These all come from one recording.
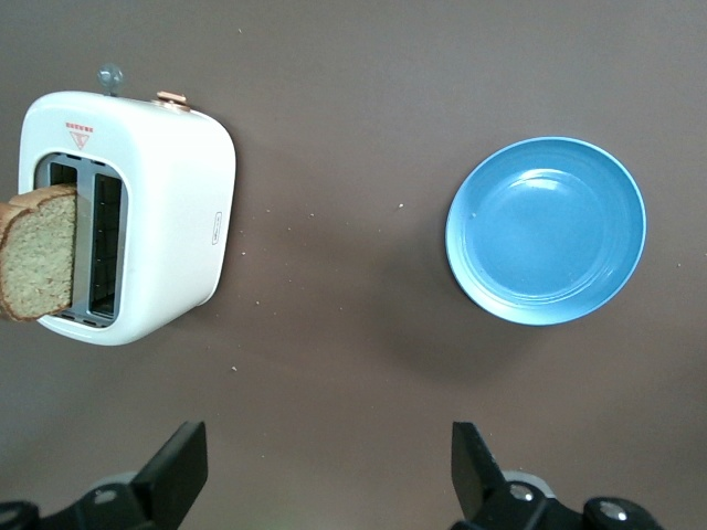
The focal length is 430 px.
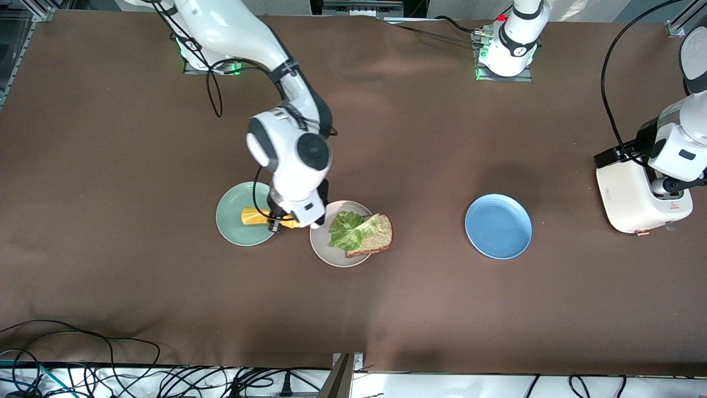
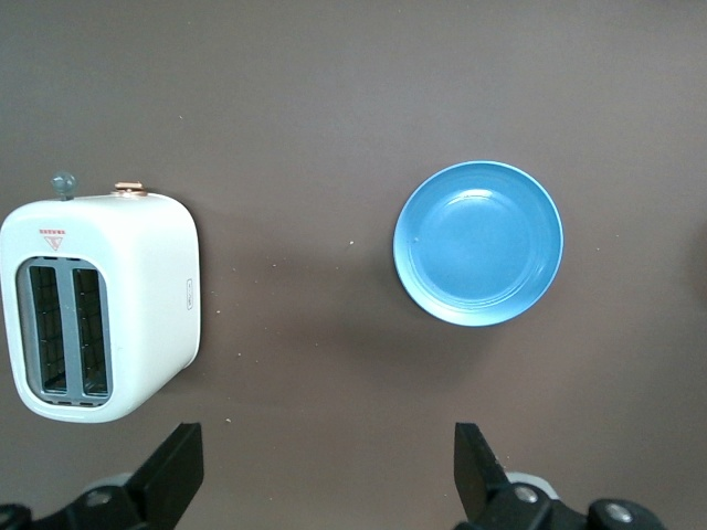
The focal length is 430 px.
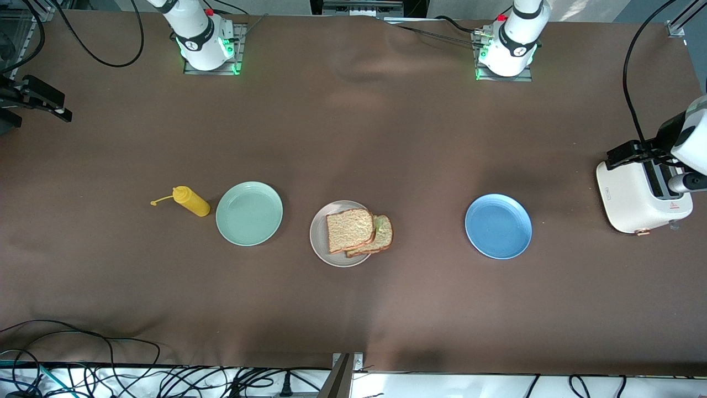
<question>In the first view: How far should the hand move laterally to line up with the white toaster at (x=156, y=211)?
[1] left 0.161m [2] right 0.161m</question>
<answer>1</answer>
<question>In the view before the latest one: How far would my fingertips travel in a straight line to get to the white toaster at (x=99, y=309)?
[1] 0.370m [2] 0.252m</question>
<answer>1</answer>
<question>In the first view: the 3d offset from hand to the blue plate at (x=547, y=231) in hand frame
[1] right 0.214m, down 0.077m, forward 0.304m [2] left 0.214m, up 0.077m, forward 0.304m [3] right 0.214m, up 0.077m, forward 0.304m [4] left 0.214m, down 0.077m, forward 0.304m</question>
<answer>3</answer>
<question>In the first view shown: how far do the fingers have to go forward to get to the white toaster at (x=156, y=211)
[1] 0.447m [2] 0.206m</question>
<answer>2</answer>
